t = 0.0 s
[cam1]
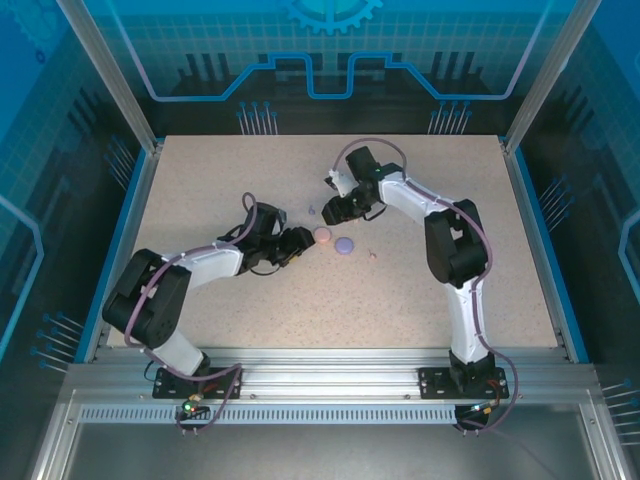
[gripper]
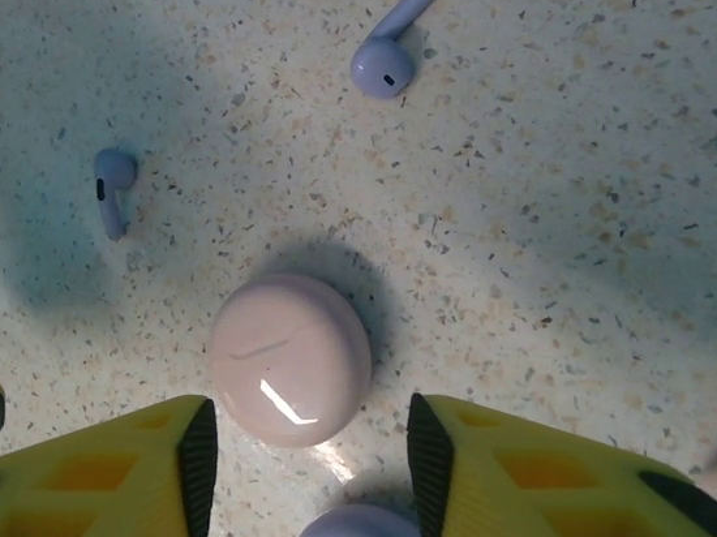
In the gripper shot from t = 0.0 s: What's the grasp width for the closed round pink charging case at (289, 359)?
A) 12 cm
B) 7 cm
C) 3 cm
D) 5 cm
D
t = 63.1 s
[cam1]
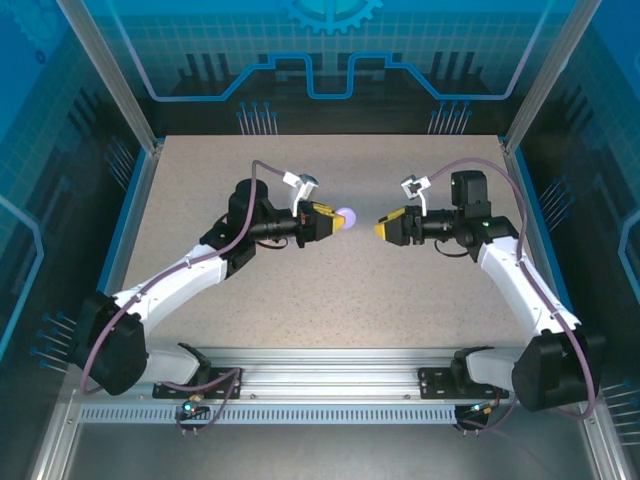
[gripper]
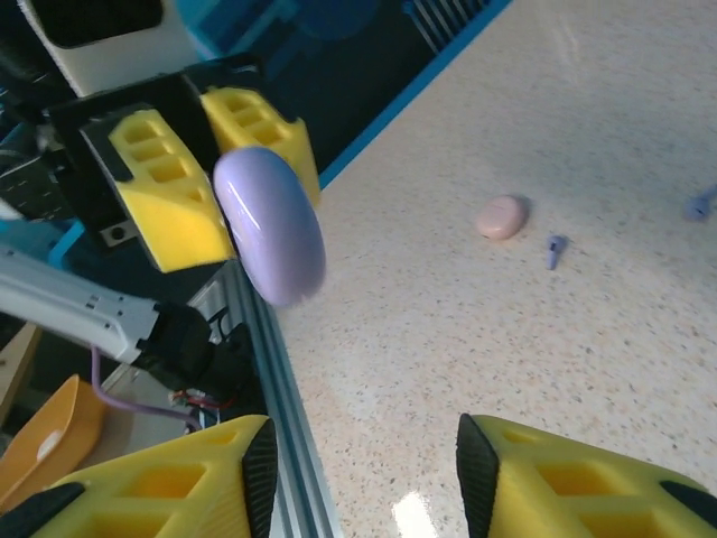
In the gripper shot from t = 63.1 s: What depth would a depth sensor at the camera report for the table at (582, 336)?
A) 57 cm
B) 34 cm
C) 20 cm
B
